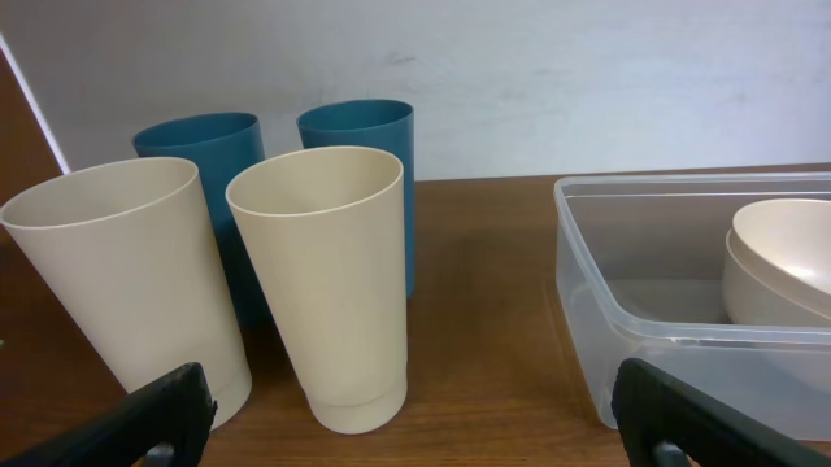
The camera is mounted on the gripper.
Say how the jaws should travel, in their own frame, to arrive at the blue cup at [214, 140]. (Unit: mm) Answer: Left by 136 millimeters, up by 5 millimeters and forward by 210 millimeters
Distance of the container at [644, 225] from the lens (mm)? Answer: Roughly 363 millimeters
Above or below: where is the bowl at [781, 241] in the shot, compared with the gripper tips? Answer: Above
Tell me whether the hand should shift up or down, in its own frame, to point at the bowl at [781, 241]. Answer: Down
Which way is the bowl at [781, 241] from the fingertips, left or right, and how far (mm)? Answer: Right by 297 millimeters
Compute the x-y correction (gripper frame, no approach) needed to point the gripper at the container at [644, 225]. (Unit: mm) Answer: Right by 197 millimeters and down by 80 millimeters
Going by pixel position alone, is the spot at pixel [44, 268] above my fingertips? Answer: Yes
